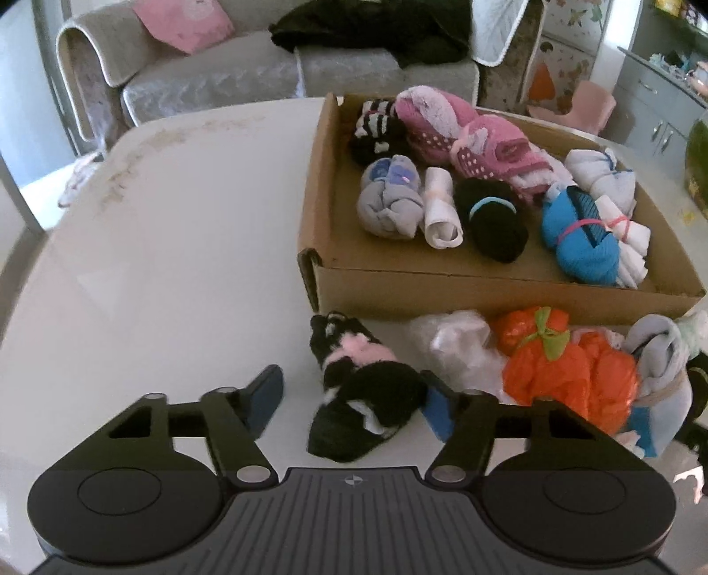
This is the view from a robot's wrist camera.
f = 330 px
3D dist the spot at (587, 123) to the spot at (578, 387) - 146.2cm.
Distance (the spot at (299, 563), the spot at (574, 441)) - 6.7cm.
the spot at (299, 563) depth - 3.7cm.
